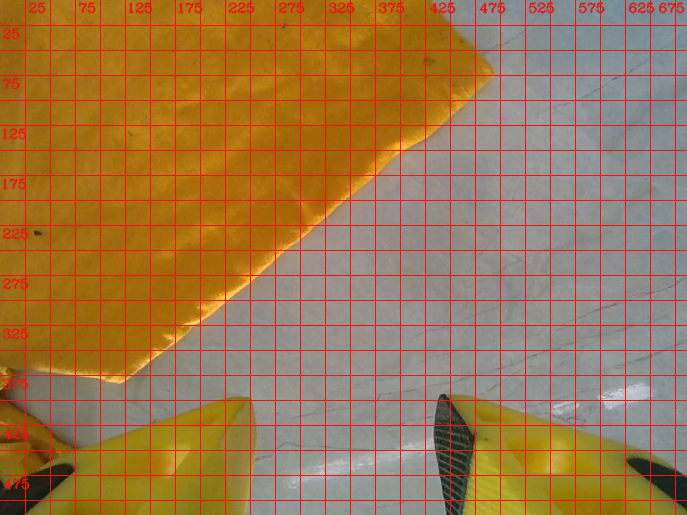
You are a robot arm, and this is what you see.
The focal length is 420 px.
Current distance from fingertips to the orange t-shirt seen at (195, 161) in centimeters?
Around 16.2 centimeters
